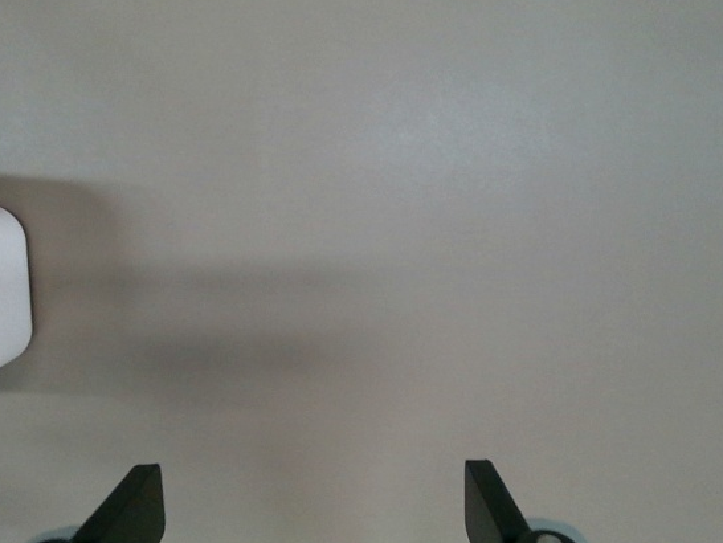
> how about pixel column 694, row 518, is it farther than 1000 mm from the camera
No.
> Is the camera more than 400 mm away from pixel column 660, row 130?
Yes.
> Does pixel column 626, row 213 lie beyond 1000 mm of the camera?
No.
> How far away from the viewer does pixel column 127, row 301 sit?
626 mm.
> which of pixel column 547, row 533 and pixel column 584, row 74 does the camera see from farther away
Pixel column 584, row 74.
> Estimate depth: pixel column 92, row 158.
598 mm.
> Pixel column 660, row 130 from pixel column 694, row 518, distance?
492 mm.
